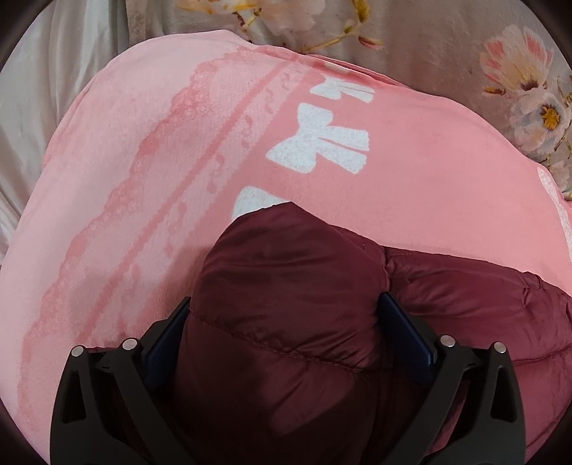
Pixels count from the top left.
### How far does pixel (241, 265) lie from the point of view of this shot?
The camera is 8.4 cm from pixel (241, 265).

### depth check: pixel (274, 381) vs pixel (471, 228), which is farther
That's pixel (471, 228).

### Please identify which of pixel (325, 395) and pixel (192, 256) is nearest the camera.
Pixel (325, 395) is closest.

